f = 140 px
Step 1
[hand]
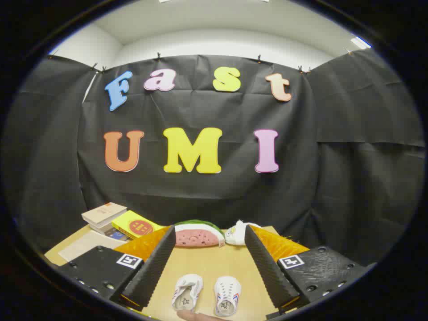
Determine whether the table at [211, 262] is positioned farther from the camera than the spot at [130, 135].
no
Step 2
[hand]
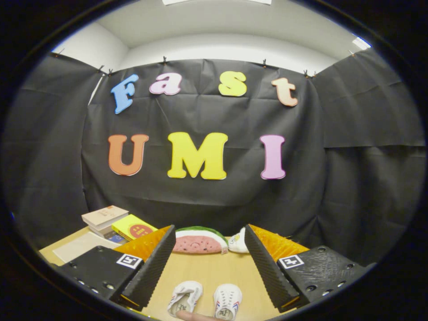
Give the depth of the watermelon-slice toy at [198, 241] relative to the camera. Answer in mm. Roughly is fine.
Depth: 503 millimetres.
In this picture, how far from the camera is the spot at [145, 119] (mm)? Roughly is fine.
Roughly 860 millimetres.
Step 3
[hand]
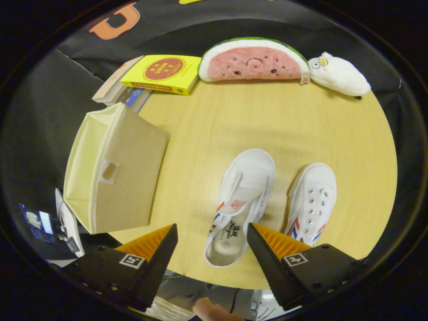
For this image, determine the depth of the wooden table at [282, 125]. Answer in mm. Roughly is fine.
Its depth is about 275 millimetres.
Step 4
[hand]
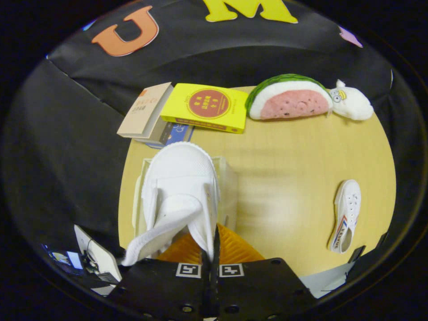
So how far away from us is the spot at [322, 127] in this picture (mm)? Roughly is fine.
I'd estimate 361 millimetres.
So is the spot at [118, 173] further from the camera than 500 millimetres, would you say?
yes
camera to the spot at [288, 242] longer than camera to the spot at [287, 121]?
no
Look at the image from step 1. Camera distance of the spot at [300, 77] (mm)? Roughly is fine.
Its depth is about 842 millimetres.
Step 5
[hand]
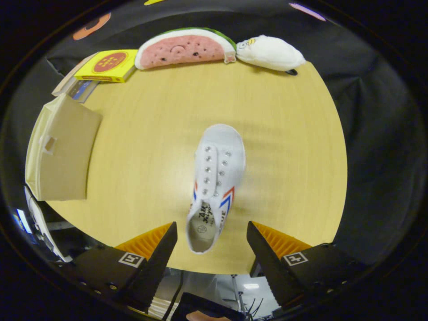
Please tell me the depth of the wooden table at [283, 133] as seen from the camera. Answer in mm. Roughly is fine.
It's roughly 274 millimetres from the lens.
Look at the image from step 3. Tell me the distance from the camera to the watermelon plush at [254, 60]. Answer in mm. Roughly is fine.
It's roughly 241 millimetres from the lens.
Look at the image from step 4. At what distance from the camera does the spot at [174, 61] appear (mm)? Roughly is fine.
Somewhere near 454 millimetres.
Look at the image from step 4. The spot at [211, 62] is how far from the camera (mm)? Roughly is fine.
462 millimetres from the camera.
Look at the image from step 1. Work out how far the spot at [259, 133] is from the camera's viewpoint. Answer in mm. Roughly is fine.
Approximately 867 millimetres.
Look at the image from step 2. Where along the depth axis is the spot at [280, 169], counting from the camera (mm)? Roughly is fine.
Somewhere near 823 millimetres.
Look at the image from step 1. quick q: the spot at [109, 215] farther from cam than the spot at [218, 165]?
no
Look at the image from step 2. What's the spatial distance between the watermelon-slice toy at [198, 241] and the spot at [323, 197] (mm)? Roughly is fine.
roughly 881 millimetres
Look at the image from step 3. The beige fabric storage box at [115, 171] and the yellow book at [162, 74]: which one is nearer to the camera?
The beige fabric storage box, it seems.
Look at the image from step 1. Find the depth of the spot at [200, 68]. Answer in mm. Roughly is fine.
840 millimetres, roughly.
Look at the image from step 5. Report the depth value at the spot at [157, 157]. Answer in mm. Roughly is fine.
272 millimetres, roughly.
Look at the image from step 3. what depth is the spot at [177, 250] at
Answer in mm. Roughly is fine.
Roughly 255 millimetres.
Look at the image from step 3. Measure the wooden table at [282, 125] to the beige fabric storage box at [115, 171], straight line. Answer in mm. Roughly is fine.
I get 346 millimetres.
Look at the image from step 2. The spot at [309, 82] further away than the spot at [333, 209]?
yes
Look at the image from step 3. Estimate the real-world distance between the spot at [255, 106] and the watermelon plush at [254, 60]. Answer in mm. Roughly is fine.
They're about 135 millimetres apart.
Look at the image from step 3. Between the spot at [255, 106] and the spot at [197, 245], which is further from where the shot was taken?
The spot at [255, 106], it's more distant.
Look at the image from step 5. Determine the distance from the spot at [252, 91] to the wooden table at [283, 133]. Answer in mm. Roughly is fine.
That's roughly 138 millimetres.
